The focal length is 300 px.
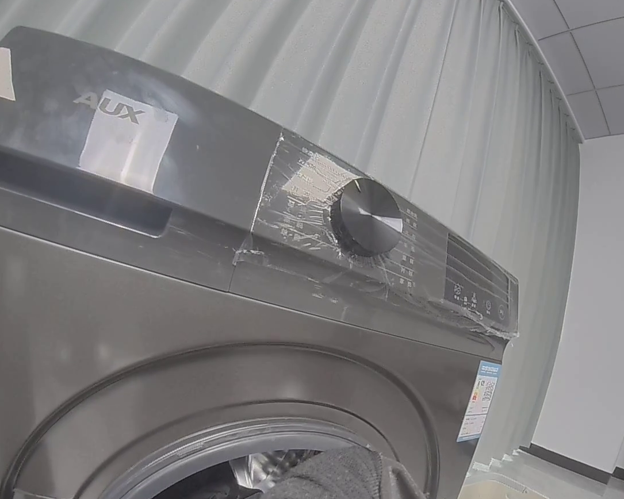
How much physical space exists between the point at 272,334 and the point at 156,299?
0.252ft

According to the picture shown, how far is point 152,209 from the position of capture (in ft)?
0.543

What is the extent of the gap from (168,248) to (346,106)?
2.763 feet

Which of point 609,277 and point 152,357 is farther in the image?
point 609,277

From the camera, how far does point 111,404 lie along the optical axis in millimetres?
154

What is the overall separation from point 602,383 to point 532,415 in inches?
23.98

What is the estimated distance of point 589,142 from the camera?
207.2 cm

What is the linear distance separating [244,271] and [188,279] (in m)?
0.034

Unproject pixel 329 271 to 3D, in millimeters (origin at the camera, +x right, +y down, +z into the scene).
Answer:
(12, 15, 212)

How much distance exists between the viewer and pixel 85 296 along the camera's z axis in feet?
0.488

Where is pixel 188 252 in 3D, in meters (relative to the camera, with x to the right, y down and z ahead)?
(-0.073, 0.000, 0.174)

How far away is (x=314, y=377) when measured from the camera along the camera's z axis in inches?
8.56

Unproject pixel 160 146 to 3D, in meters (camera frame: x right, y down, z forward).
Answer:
(-0.088, -0.061, 0.167)

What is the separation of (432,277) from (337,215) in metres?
0.115

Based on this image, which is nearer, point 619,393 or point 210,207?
point 210,207

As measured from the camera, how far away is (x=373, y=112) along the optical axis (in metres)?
0.920

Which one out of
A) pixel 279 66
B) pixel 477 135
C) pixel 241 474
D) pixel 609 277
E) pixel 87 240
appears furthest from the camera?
pixel 609 277

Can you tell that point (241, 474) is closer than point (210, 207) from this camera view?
No

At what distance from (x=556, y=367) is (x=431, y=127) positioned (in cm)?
209.9

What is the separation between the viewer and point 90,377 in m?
0.146

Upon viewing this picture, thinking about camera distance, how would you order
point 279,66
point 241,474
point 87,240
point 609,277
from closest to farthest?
point 87,240
point 241,474
point 279,66
point 609,277

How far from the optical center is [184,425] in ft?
0.574

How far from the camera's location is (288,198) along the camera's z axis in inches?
7.94
